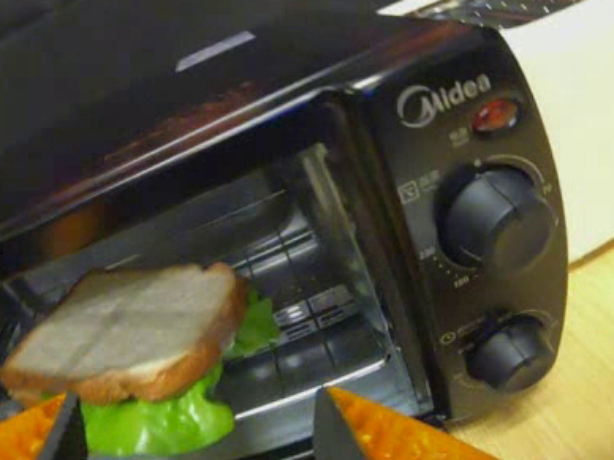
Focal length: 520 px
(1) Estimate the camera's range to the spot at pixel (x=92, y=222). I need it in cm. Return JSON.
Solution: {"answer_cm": 11.5}
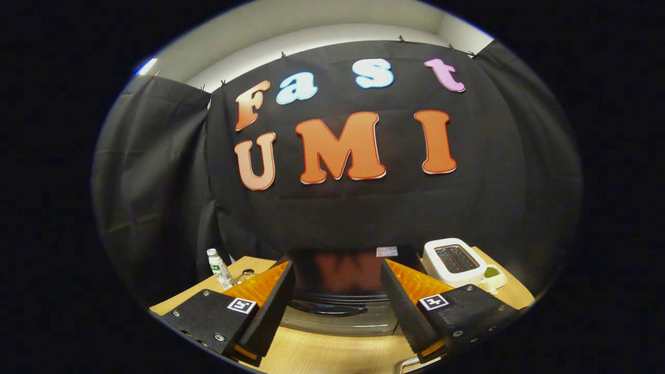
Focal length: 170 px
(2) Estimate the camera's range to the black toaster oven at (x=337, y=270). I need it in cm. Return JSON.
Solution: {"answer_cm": 28.7}
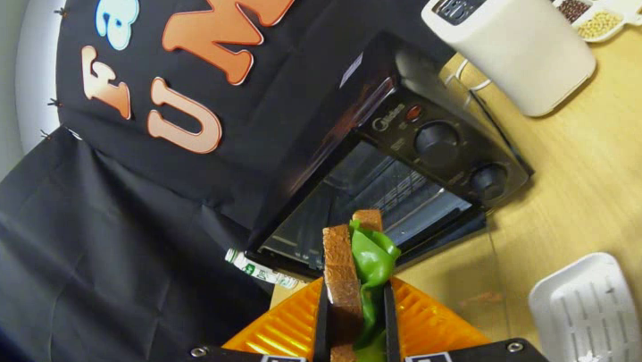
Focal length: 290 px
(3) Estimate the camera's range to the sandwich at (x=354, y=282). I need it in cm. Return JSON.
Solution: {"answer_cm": 12.2}
